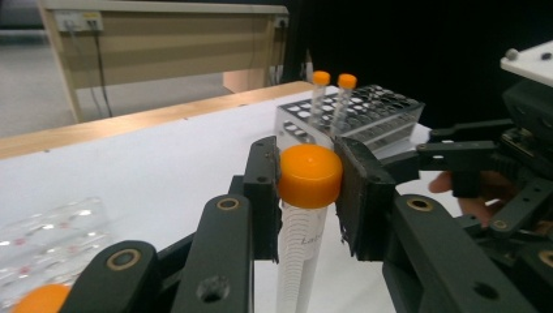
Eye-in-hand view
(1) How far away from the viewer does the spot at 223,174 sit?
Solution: The distance from the camera to the spot at 223,174 is 379 millimetres.
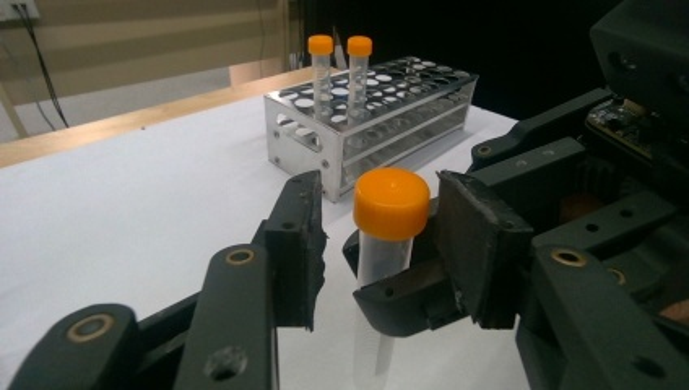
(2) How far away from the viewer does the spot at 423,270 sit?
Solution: The distance from the camera to the spot at 423,270 is 104 millimetres.
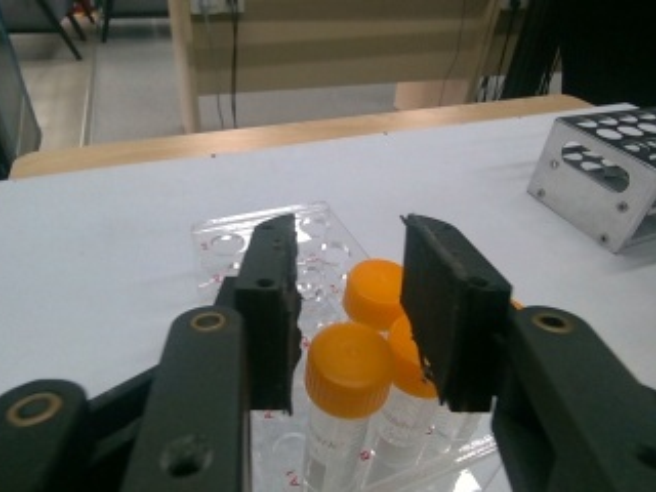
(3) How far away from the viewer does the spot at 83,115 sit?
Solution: The distance from the camera to the spot at 83,115 is 2168 millimetres.
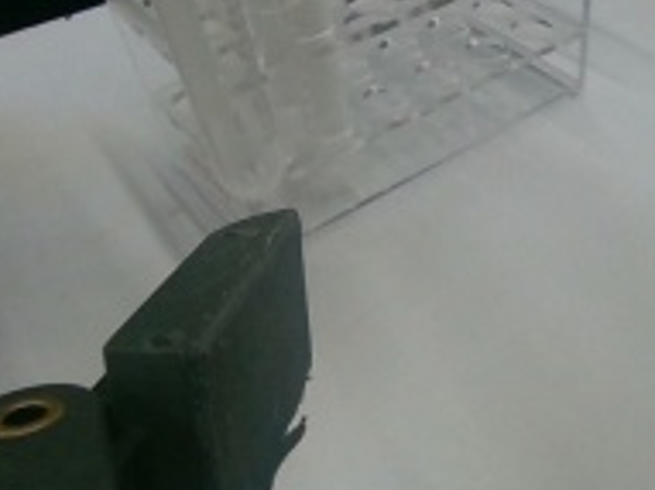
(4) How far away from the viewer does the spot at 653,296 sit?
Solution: The distance from the camera to the spot at 653,296 is 224 millimetres.
